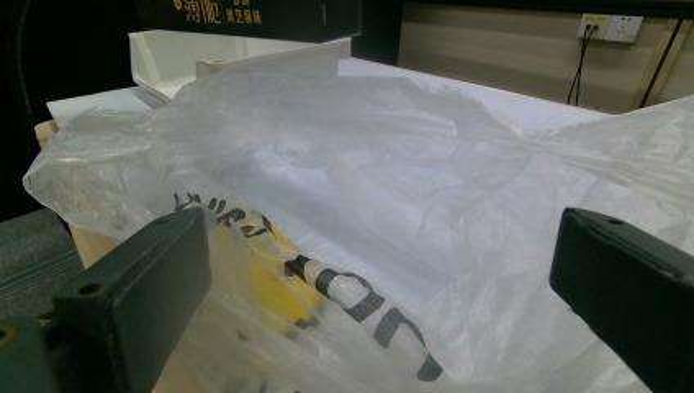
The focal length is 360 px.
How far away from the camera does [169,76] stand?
0.585 metres

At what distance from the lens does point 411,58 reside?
1.753 meters

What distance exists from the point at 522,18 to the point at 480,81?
0.290 meters

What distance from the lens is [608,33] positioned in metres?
1.186

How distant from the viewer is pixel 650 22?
1.125 m

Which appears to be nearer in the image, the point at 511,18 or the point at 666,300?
the point at 666,300

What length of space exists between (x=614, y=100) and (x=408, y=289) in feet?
4.828

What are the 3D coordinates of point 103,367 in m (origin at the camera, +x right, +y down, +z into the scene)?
(-0.037, 0.026, 0.054)

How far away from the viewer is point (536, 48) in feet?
4.481

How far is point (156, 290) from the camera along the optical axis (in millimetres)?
66

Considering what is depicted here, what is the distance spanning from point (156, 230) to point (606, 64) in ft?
5.197

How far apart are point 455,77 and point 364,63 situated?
112.4 cm

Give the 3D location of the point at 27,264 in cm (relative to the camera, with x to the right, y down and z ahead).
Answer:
(-108.4, 23.2, 119.9)

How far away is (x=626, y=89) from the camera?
1.243 metres

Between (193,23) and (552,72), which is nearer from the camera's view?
(193,23)

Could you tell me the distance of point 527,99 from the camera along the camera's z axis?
478 millimetres

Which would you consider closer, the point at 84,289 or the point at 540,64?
the point at 84,289

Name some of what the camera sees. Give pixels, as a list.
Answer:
- bag [344, 164]
